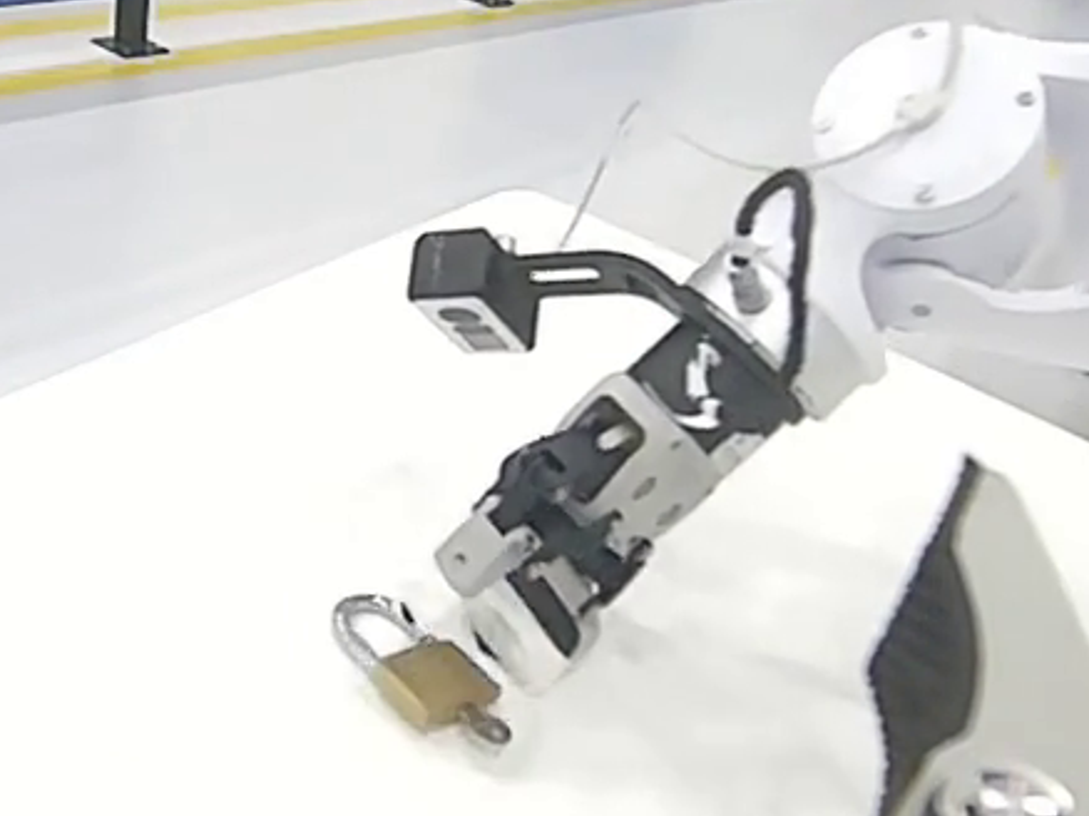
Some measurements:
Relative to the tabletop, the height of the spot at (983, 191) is 23.1cm.
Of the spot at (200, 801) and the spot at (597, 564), the spot at (200, 801) is lower.
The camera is 34.3cm above the tabletop.
